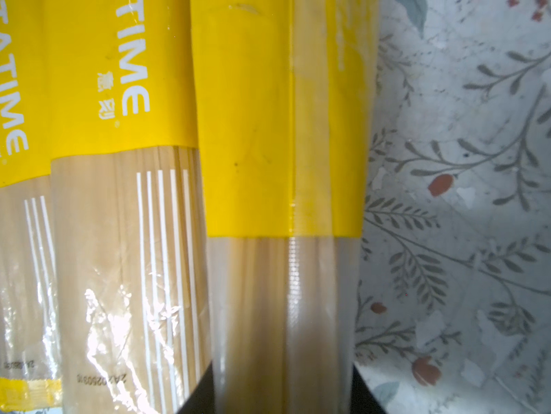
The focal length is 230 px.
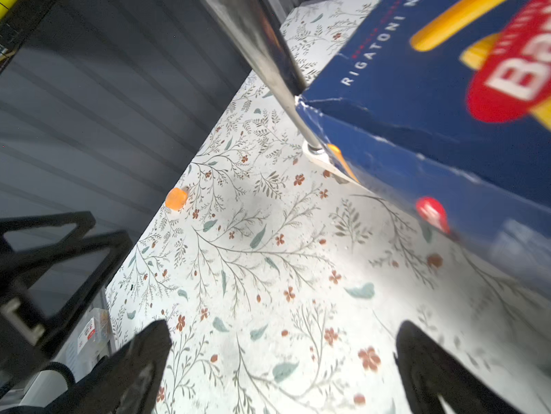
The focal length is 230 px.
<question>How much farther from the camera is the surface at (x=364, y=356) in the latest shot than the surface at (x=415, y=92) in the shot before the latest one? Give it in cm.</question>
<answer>9.2</answer>
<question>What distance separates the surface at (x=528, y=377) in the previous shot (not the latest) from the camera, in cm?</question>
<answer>9.5</answer>
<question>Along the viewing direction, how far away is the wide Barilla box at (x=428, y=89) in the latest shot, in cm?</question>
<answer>10.7</answer>
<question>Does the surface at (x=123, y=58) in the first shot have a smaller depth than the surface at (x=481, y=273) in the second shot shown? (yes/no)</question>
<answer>yes</answer>
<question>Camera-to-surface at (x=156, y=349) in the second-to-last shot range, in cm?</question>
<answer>11.0</answer>
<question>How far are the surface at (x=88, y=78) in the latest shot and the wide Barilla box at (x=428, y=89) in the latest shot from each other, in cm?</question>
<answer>51.6</answer>
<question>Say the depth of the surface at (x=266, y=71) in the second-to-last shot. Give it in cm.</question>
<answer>6.6</answer>
